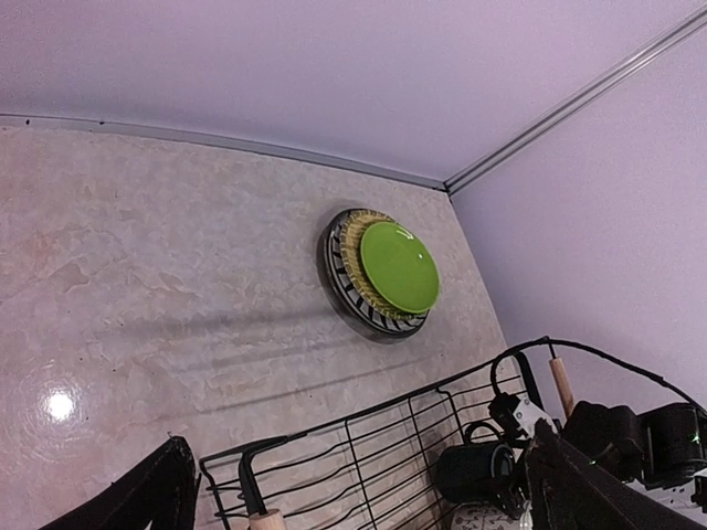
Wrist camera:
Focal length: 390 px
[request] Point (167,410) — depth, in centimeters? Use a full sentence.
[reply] The camera sees point (167,410) at a depth of 32.8 cm.
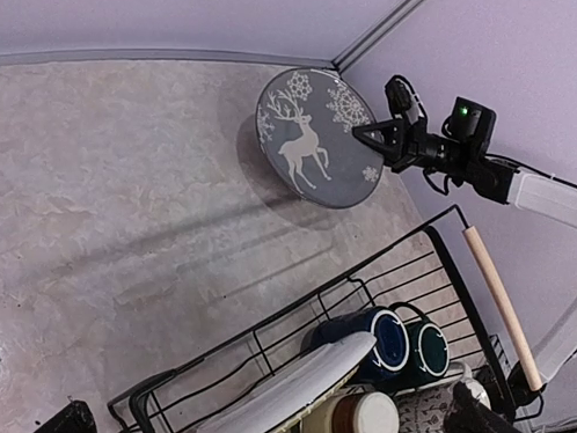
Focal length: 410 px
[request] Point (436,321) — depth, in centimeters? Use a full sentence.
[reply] The camera sees point (436,321) at a depth of 70.0 cm.
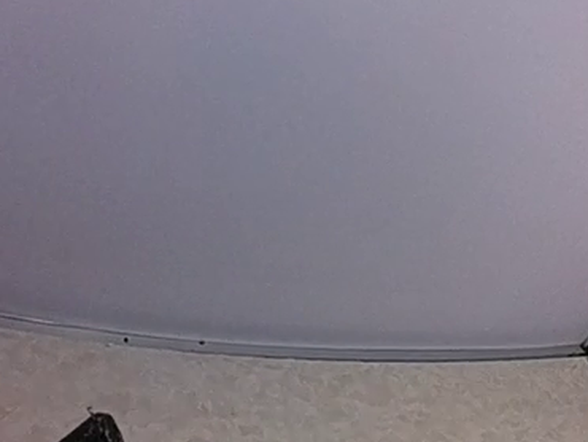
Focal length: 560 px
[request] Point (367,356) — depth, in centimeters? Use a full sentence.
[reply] The camera sees point (367,356) at a depth of 83.2 cm.
